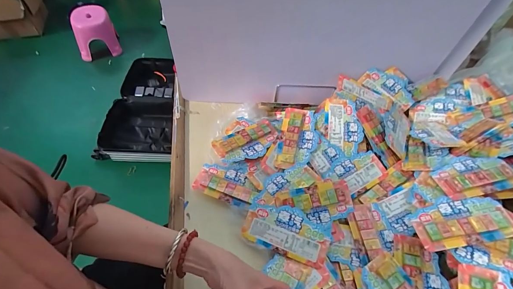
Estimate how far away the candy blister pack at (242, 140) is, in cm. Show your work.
Endpoints: (214, 151), (270, 122)
Actual span ≈ 13.5 cm
Span in pixels = sqrt((270 - 214)^2 + (151 - 122)^2) = 63 px
Focal length ≈ 260 px
Distance = focal length * actual span / span in pixels = 260 * 13.5 / 63 = 55.7 cm
